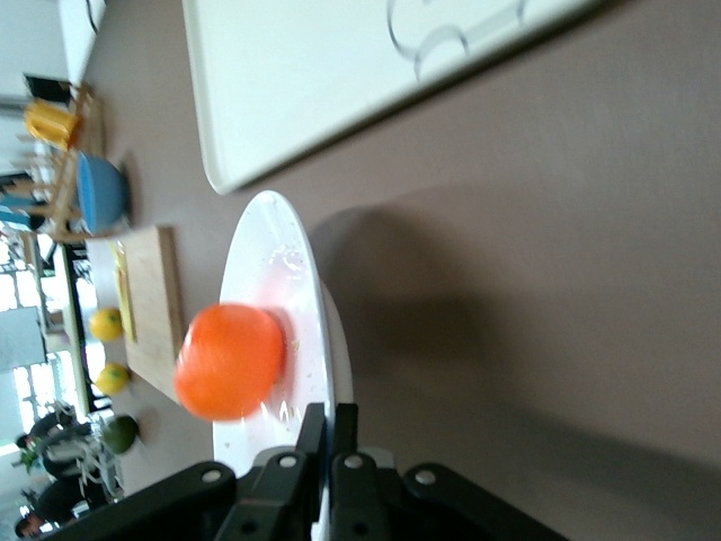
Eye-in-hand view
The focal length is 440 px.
(1) Where in the image do you see the plate, and how far from the camera (in centimetres)?
Solution: [255, 242], 25.8 cm
(2) Estimate how far from the lens the orange near [229, 360] is.
Solution: 23.1 cm, roughly.
(3) The spot at pixel [367, 63] — depth?
Solution: Its depth is about 24.0 cm.
(4) camera to the spot at pixel [241, 290] distance pls
Solution: Looks like 28.0 cm.
